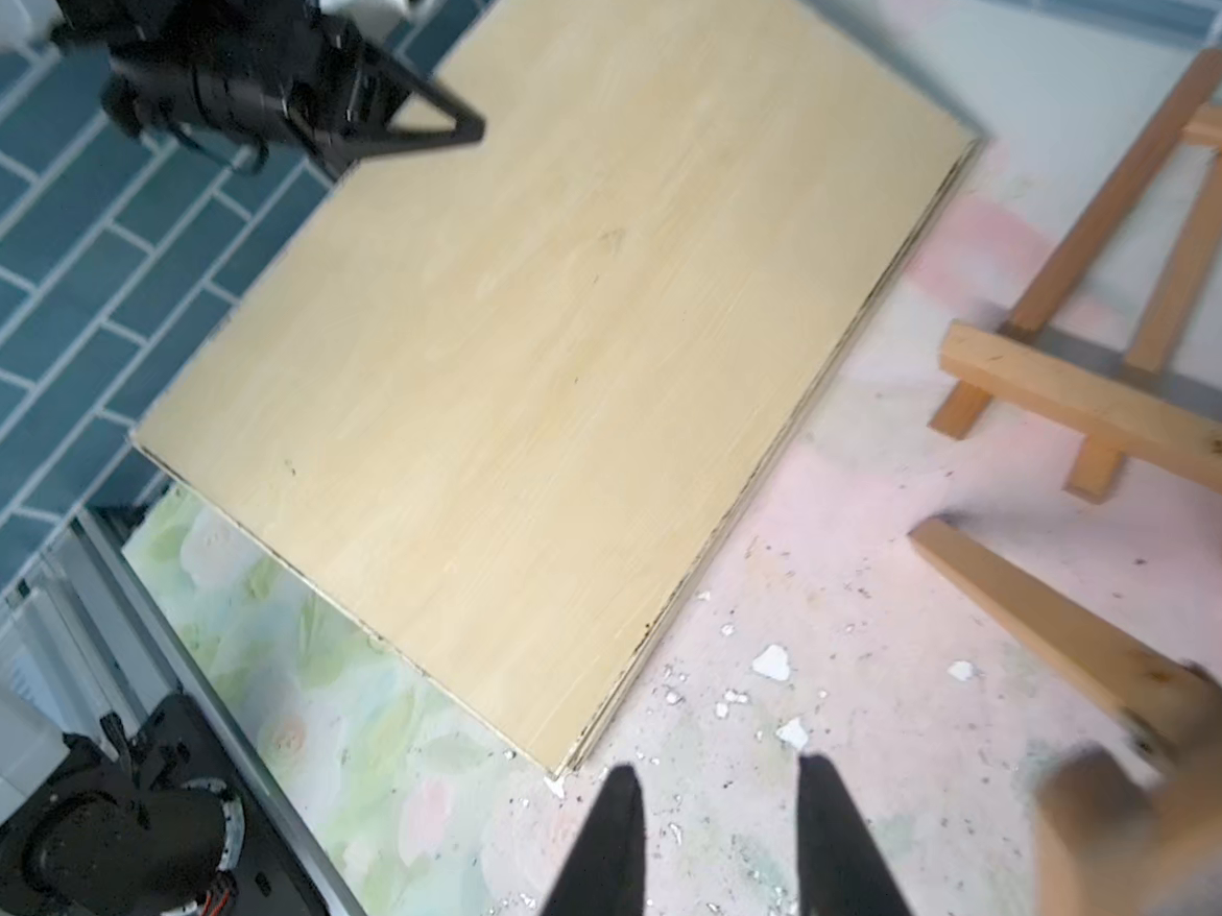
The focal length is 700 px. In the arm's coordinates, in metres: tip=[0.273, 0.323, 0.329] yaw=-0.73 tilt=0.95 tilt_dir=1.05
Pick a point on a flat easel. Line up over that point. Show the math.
Flat easel: at (1144, 413)
Spot straight below the gripper: (871, 770)
Offset right in the image ≈ 0.150 m
Offset up in the image ≈ 0.150 m
Image right, in the arm's axes = (cos(yaw), sin(yaw)) = (cos(-0.73), sin(-0.73)) = (0.745, -0.667)
Image up, in the arm's axes = (-sin(yaw), cos(yaw)) = (0.667, 0.745)
Move = offset right × image right + offset up × image up = 0.150 × (0.745, -0.667) + 0.150 × (0.667, 0.745) = (0.212, 0.012) m
Goal = tip + move = (0.273, 0.323) + (0.212, 0.012) = (0.485, 0.335) m
Distance to move = √(0.212² + 0.012²) = 0.212 m
Lined up already (within 0.02 m)? 0.212 ≥ 0.02, so no
